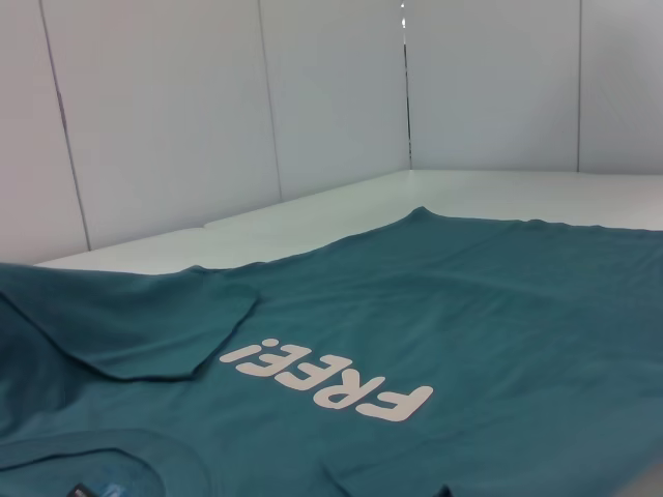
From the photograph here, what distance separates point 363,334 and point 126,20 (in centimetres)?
69.7

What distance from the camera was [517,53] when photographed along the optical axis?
1216mm

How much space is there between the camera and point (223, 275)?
709mm

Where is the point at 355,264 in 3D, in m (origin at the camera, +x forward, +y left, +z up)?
(0.718, -0.021, -0.015)

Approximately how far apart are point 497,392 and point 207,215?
0.797 m

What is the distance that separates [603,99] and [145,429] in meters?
1.023

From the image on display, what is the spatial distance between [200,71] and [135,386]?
724mm

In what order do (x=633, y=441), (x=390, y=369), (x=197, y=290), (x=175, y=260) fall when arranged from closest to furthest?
(x=633, y=441)
(x=390, y=369)
(x=197, y=290)
(x=175, y=260)

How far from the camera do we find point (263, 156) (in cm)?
116.9

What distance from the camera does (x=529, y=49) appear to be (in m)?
1.198

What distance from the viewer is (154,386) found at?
44.9 cm

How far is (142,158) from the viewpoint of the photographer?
99.9 centimetres

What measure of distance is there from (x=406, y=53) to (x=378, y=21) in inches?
3.98

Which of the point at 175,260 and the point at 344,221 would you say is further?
the point at 344,221

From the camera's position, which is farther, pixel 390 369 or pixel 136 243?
pixel 136 243

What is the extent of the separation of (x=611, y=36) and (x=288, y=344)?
2.953ft

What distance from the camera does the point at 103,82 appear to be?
939mm

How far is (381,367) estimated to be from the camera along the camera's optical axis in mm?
444

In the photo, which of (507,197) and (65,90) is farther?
(507,197)

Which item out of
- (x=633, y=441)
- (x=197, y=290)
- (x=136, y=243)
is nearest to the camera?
(x=633, y=441)

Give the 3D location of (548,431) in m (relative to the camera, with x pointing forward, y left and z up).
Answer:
(0.341, -0.113, -0.097)

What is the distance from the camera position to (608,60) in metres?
1.107

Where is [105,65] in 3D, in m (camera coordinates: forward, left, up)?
(0.938, 0.344, 0.275)
